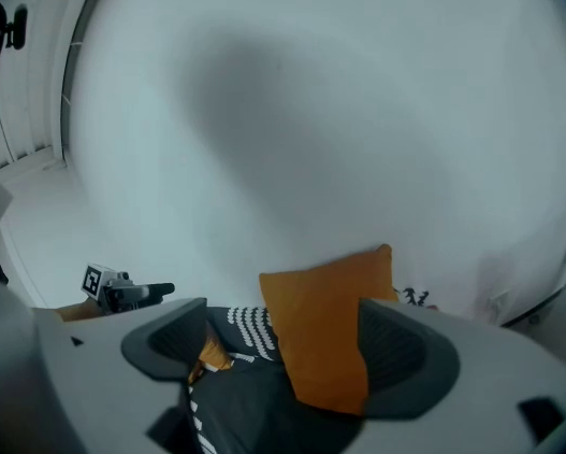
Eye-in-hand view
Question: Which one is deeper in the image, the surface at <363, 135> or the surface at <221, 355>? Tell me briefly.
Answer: The surface at <221, 355>, I'd say.

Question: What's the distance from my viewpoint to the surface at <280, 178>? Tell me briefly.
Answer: The surface at <280, 178> sits about 344 millimetres away.

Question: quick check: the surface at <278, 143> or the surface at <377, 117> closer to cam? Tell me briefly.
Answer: the surface at <377, 117>

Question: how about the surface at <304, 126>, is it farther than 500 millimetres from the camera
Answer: nope

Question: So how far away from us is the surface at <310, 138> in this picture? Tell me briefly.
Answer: Roughly 284 millimetres from the viewpoint.

